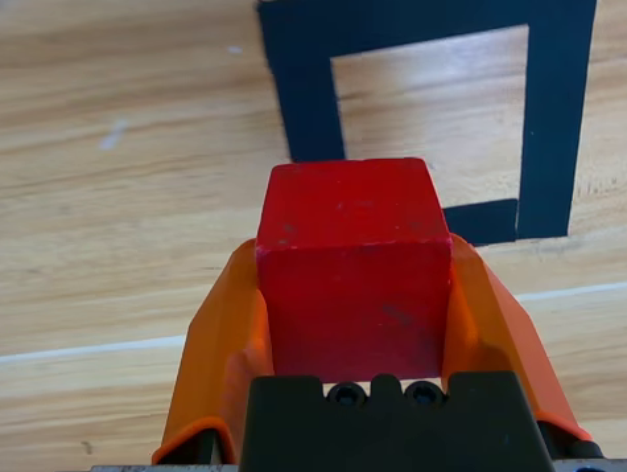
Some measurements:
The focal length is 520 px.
### Answer this for the image: the spot at (x=58, y=422) closer to the camera than the spot at (x=375, y=467)?
no

### From the camera's point of view, is the spot at (x=508, y=452) or the spot at (x=100, y=85) farther away?
spot at (x=100, y=85)

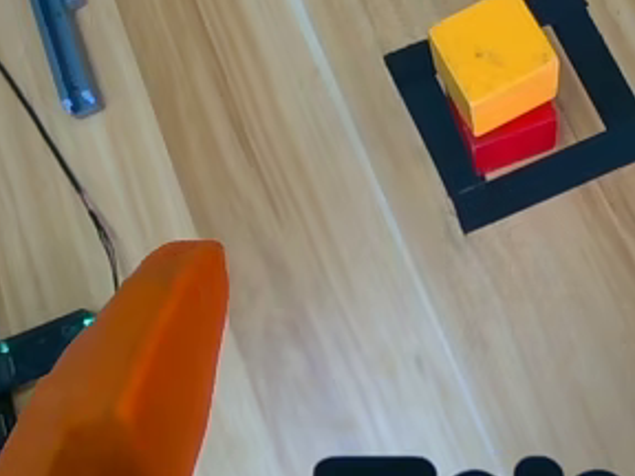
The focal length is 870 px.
### Answer this for the image: the spot at (x=212, y=47) closer to the camera than the spot at (x=561, y=283)?
no

